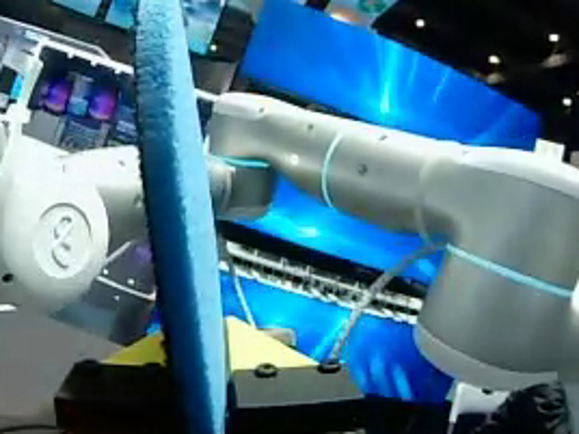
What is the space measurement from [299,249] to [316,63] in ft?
3.292

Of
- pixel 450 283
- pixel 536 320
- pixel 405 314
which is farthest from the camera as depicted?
pixel 405 314

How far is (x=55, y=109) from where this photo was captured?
5699 millimetres

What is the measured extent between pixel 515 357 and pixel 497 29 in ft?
23.693

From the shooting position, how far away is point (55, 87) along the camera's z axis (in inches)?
224.09

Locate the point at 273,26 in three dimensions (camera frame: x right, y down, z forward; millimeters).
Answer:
(-70, -977, 2220)

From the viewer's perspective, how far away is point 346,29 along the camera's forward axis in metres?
2.269

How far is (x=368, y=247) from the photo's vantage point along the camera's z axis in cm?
246.2

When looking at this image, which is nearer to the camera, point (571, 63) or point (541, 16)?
point (541, 16)

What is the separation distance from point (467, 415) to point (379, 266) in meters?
1.087

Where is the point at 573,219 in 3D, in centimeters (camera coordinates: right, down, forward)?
(21.0, 0.9, 29.0)

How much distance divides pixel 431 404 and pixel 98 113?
17.970 feet

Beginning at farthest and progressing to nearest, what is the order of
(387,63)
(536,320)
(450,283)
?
(387,63) > (450,283) > (536,320)

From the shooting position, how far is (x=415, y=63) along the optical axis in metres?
2.349

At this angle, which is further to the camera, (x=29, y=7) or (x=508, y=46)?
(x=508, y=46)

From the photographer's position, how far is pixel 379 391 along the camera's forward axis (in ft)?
8.083

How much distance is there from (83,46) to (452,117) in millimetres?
5471

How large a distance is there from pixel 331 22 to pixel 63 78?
4960 mm

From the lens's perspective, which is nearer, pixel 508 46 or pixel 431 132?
pixel 431 132

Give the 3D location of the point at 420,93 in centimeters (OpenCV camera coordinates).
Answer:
(73.0, -65.2, 237.8)

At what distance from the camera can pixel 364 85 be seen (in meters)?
2.330

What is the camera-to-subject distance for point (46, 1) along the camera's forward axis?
5.509 metres

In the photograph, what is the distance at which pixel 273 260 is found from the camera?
98.79 inches
